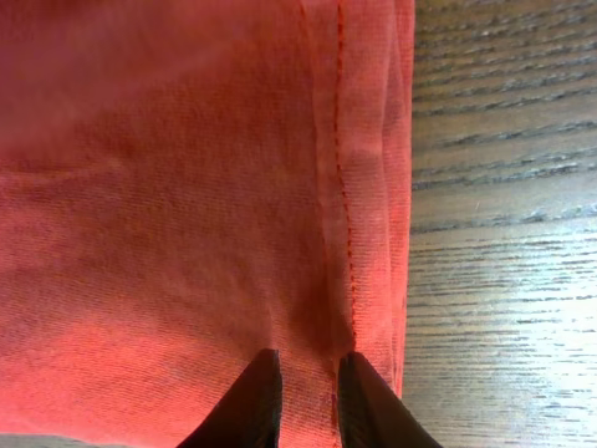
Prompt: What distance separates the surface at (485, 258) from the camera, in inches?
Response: About 3.6 inches.

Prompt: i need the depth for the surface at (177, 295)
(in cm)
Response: About 10.9 centimeters.

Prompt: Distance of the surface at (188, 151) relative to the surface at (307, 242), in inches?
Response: About 1.4 inches.

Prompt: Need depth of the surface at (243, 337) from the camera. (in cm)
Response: About 11.0 centimeters.

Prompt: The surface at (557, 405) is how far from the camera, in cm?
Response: About 10.5 centimeters.

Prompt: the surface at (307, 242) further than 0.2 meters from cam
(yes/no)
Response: No.

